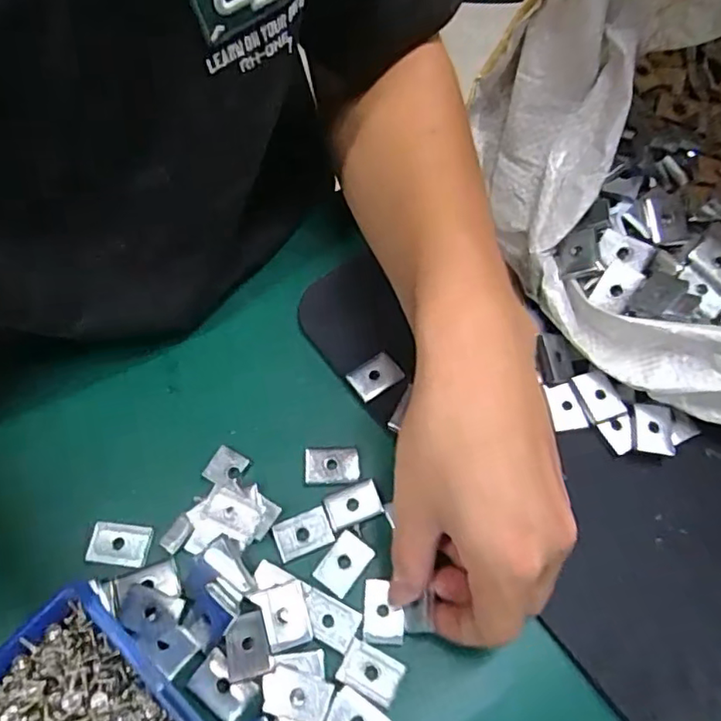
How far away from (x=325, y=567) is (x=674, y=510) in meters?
0.183

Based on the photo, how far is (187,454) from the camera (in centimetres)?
31.9

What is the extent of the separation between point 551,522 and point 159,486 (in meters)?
0.197

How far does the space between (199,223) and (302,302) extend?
8.5 centimetres

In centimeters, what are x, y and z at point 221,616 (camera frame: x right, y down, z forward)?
(-6.3, 11.6, 26.8)

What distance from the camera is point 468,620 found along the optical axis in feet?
0.840

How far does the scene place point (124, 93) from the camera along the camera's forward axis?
221mm

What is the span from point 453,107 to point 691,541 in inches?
10.04

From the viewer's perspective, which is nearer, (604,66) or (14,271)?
(14,271)

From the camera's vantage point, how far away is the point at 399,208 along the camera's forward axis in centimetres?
27.7

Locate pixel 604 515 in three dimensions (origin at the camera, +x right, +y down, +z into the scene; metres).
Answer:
(0.126, 0.080, 0.305)

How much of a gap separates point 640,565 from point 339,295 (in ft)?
0.718

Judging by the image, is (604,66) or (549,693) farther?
(604,66)

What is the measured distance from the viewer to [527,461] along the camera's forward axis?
231 millimetres

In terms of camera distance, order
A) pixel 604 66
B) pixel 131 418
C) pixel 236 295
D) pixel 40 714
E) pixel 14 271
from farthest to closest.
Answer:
pixel 236 295
pixel 131 418
pixel 604 66
pixel 14 271
pixel 40 714

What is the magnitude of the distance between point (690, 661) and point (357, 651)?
0.516 ft

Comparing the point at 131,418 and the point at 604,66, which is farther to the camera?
the point at 131,418

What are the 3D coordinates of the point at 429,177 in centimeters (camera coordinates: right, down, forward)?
(3.3, -8.6, 27.9)

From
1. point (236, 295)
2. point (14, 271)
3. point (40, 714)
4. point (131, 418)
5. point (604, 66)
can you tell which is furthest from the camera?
point (236, 295)

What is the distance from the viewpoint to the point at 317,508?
30.4 cm

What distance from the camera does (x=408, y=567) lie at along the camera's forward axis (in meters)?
0.266

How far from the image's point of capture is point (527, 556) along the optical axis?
0.736 ft

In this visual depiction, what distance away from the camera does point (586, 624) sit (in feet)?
0.941
